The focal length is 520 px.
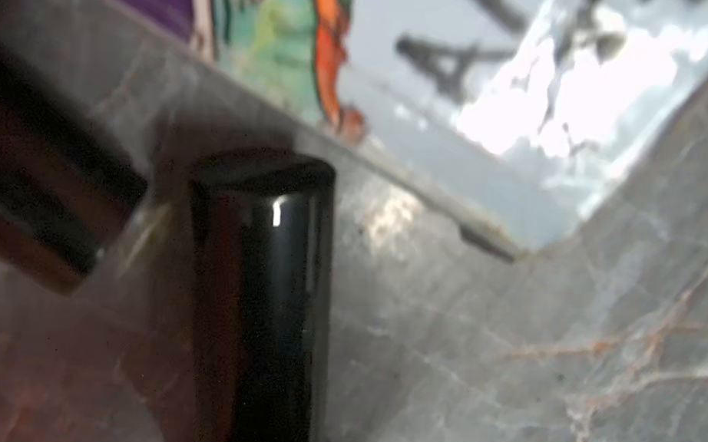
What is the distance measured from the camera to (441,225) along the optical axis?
0.088 meters

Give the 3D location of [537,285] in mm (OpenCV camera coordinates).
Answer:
(30, 10, 96)

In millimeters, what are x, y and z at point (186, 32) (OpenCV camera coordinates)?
(-17, -18, 51)

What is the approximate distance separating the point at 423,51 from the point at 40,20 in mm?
50

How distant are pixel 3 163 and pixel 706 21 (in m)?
0.075

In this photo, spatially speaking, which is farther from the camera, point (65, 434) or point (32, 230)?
point (65, 434)

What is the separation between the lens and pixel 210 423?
0.243 feet

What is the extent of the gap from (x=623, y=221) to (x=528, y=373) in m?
0.030

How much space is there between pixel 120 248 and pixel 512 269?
6.5cm

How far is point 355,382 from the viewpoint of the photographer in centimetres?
9.4

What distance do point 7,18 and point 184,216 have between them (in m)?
0.035

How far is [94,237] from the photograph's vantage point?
58 millimetres

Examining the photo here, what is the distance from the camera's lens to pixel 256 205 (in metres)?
0.063

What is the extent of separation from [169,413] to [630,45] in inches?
3.26

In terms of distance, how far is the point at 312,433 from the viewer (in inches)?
3.07

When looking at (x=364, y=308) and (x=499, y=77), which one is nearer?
(x=499, y=77)

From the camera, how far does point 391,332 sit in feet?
0.304

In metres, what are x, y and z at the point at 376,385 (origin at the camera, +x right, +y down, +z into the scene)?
(0.003, 0.027, 0.096)

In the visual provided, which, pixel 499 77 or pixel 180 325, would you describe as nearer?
pixel 499 77

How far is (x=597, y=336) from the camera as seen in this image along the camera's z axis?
103 millimetres

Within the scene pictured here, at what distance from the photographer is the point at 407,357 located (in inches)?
3.75
